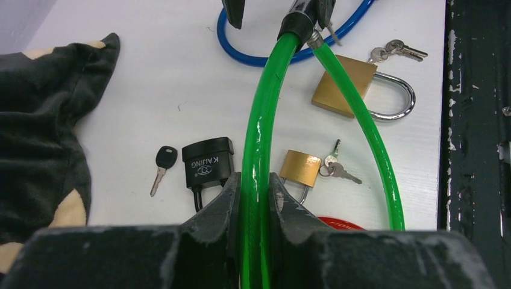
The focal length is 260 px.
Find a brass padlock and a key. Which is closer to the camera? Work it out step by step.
Brass padlock: pixel (302, 164), depth ~ 26.8 cm
Key: pixel (167, 153), depth ~ 32.3 cm
Compare the depths: 26.8 < 32.3
Closer: brass padlock
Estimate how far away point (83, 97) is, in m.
0.370
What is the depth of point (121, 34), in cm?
44.4
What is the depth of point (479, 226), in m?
0.221
